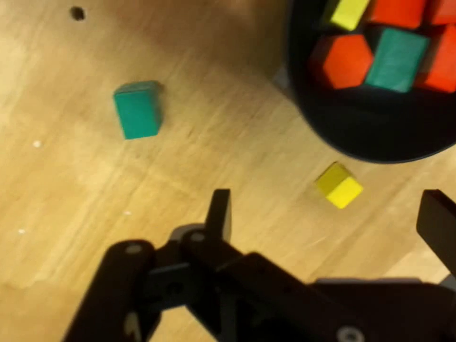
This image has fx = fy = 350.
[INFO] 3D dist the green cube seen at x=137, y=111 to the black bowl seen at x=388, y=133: 18 cm.
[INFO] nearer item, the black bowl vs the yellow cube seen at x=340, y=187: The black bowl.
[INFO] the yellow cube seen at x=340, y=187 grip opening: 4 cm.
